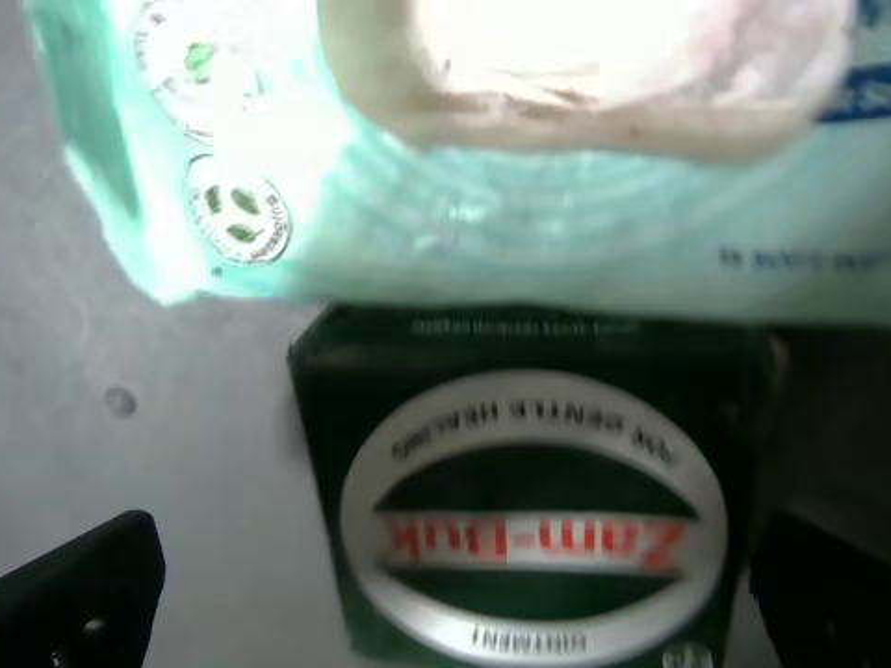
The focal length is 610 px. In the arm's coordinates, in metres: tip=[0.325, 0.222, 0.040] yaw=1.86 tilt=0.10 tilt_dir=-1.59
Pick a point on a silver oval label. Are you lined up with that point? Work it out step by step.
Silver oval label: pixel (535, 492)
Where the gripper would land: (450, 547)
Error right in the image ≈ 0.013 m
Error up in the image ≈ 0.014 m
Image right, in the arm's axes = (cos(yaw), sin(yaw)) = (cos(1.86), sin(1.86)) = (-0.285, 0.958)
Image up, in the arm's axes = (-sin(yaw), cos(yaw)) = (-0.958, -0.285)
Move = error right × image right + error up × image up = 0.013 × (-0.285, 0.958) + 0.014 × (-0.958, -0.285) = (-0.017, 0.008) m
Target = tip + move = (0.325, 0.222) + (-0.017, 0.008) = (0.308, 0.230) m
Length of the move = √((-0.017)² + 0.008²) = 0.019 m
Lined up (within 0.02 m)? 0.019 < 0.02, so yes
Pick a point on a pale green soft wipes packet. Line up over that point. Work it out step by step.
Pale green soft wipes packet: pixel (507, 167)
Where the gripper would land: (450, 547)
Error right in the image ≈ 0.006 m
Error up in the image ≈ 0.060 m
Image right, in the arm's axes = (cos(yaw), sin(yaw)) = (cos(1.86), sin(1.86)) = (-0.285, 0.958)
Image up, in the arm's axes = (-sin(yaw), cos(yaw)) = (-0.958, -0.285)
Move = error right × image right + error up × image up = 0.006 × (-0.285, 0.958) + 0.060 × (-0.958, -0.285) = (-0.059, -0.011) m
Target = tip + move = (0.325, 0.222) + (-0.059, -0.011) = (0.266, 0.211) m
Length of the move = √((-0.059)² + (-0.011)²) = 0.060 m
Lined up before the move (within 0.02 m)? 0.060 ≥ 0.02, so no
